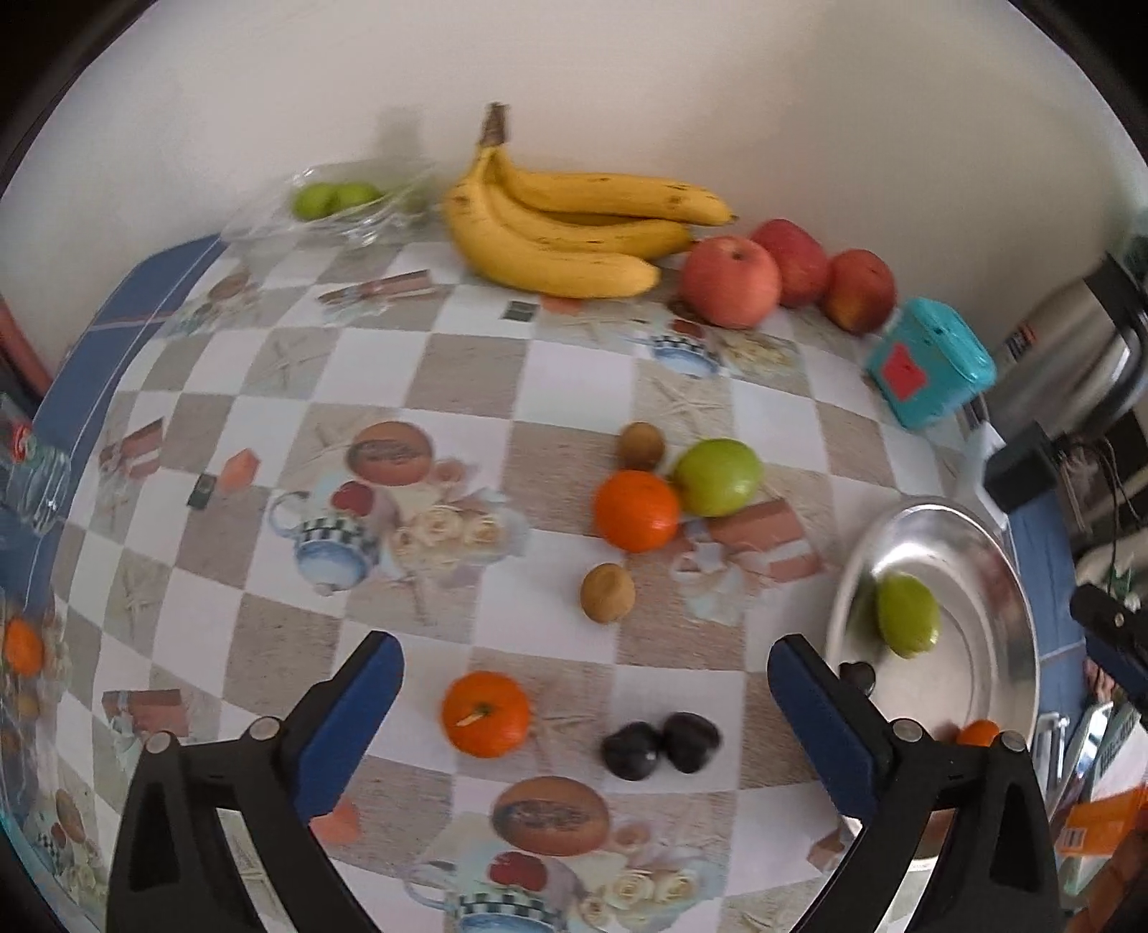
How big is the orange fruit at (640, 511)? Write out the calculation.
Physical size: about 3.9 cm
Endpoints: (593, 511), (679, 511)
Apparent size = 679 - 593 = 86 px
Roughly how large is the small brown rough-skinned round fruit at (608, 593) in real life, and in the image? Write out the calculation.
Physical size: about 2.7 cm
Endpoints: (608, 563), (608, 623)
Apparent size = 623 - 563 = 60 px
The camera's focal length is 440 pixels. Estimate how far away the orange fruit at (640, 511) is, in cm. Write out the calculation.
Depth = focal length * physical size / apparent size = 440 * 3.9 / 86 = 20.0 cm
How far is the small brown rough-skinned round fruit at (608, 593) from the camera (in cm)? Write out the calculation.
Depth = focal length * physical size / apparent size = 440 * 2.7 / 60 = 19.8 cm
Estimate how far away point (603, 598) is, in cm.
19.1
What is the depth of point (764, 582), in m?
0.216
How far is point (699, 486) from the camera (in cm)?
20.2
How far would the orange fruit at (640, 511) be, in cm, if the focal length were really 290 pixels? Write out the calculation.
Depth = focal length * physical size / apparent size = 290 * 3.9 / 86 = 13.2 cm
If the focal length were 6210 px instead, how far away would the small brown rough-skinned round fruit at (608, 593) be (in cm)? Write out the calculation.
Depth = focal length * physical size / apparent size = 6210 * 2.7 / 60 = 279.4 cm
